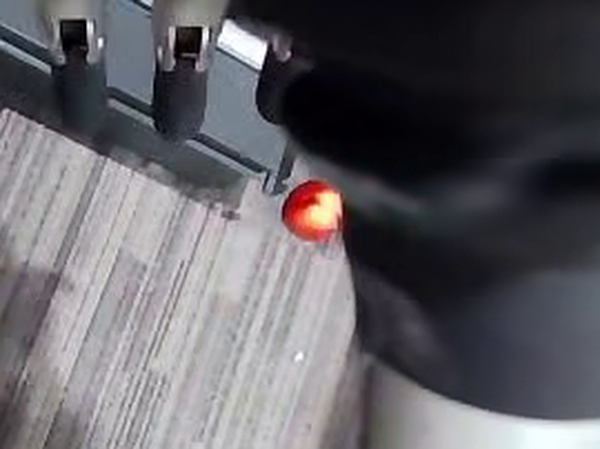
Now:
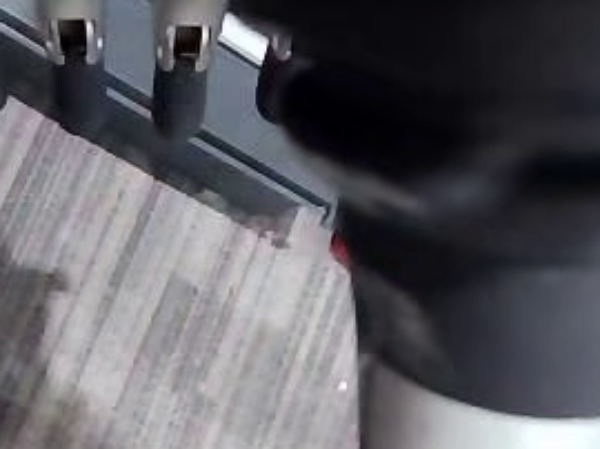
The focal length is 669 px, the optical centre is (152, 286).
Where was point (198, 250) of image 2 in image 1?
[146, 225]
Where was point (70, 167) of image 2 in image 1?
[6, 145]
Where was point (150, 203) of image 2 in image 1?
[94, 180]
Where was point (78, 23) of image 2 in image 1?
on the gripper
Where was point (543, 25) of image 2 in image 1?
on the gripper
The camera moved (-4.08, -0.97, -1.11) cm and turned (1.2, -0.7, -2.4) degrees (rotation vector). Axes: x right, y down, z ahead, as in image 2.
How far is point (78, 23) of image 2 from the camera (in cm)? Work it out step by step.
In image 1: it moves with the camera, so can't triangulate
Depth by eye ≈ 15.1 cm
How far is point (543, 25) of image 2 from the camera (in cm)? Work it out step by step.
In image 1: it moves with the camera, so can't triangulate
Depth by eye ≈ 5.3 cm
